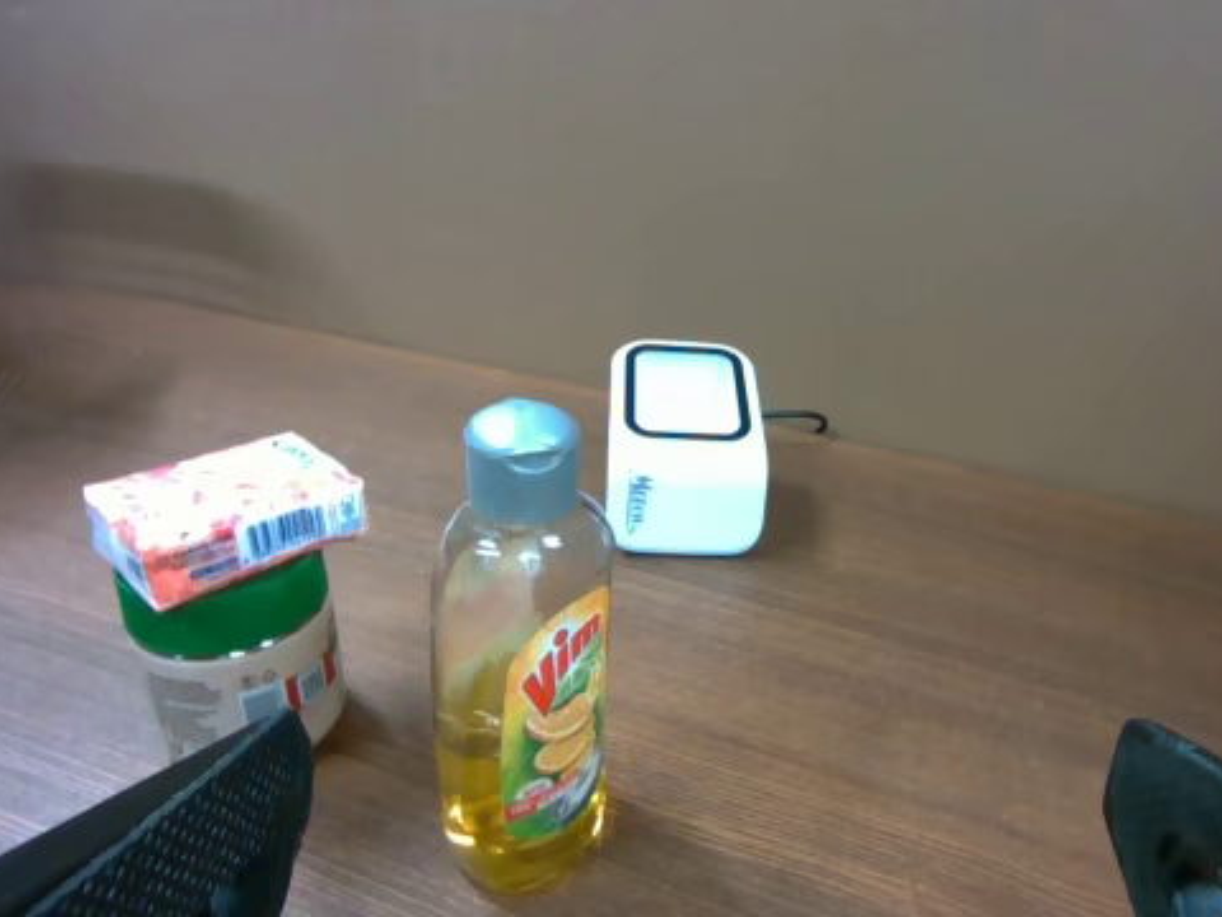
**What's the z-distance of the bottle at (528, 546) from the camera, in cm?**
22.9

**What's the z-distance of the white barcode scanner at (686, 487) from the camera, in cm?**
45.4

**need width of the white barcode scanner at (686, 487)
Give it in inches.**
3.4

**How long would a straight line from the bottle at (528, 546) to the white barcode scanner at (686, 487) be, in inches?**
9.0

